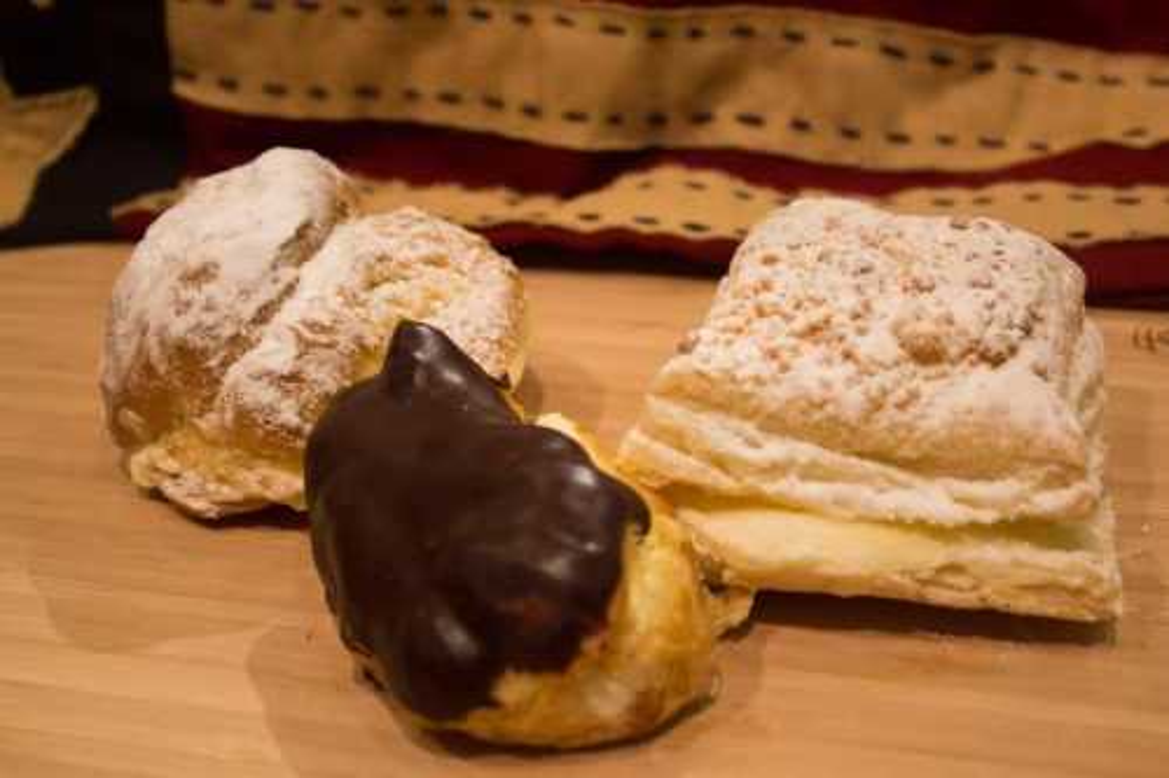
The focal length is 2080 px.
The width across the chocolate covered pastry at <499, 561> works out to 2 inches.
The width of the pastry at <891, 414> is 3 inches.
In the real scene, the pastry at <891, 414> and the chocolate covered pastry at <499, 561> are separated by 3 inches, point to point.
